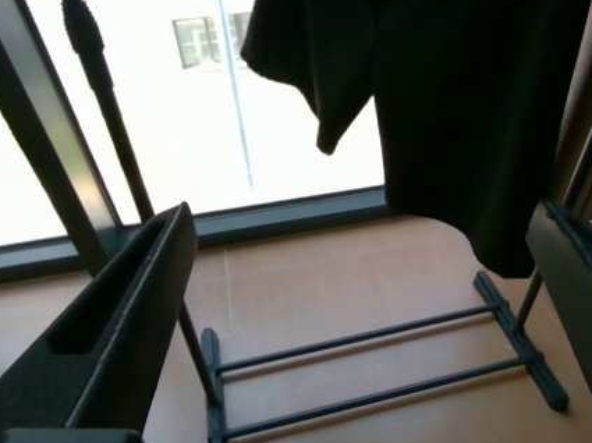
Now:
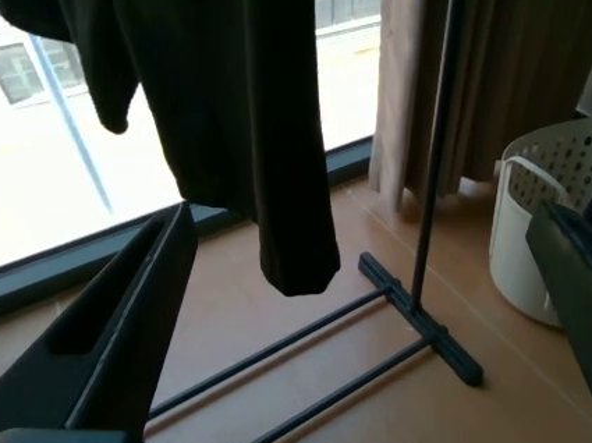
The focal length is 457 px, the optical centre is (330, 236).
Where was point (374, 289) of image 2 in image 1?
[483, 303]
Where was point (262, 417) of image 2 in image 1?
[372, 388]
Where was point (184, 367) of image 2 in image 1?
[315, 329]
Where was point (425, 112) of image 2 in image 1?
[573, 153]
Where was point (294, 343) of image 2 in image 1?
[406, 333]
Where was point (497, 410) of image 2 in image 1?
[573, 439]
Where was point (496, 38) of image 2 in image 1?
out of view
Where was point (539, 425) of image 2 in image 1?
out of view
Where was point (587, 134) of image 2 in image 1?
out of view
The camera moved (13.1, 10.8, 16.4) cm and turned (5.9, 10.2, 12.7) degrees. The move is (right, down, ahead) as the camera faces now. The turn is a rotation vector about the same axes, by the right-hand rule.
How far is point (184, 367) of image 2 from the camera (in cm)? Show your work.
Match in image 1: (315, 329)
Lens distortion: small
Without the rotation = (315, 329) rotated by (-5.9, -10.2, -12.7) degrees = (259, 391)
Parallax in x = 259 - 184 = 75 px
Pixels from centre = 259 - 330 = -71 px
Depth = (focal length * move right - pixels from centre * move ahead) / parallax = (457 * 13.1 - (-71) * 16.4) / 75 = (5986.7 - (-1164.4)) / 75 = 7151.1 / 75 = 95.3 cm
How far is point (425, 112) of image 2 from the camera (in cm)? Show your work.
Match in image 1: (573, 153)
Lens distortion: small
Without the rotation = (573, 153) rotated by (-5.9, -10.2, -12.7) degrees = (458, 166)
Parallax in y = 166 - 112 = 54 px
Pixels from centre = 166 - 236 = -70 px
Depth = (focal length * move down - pixels from centre * move ahead) / parallax = (457 * 10.8 - (-70) * 16.4) / 54 = (4935.6 - (-1148)) / 54 = 6083.6 / 54 = 112.7 cm
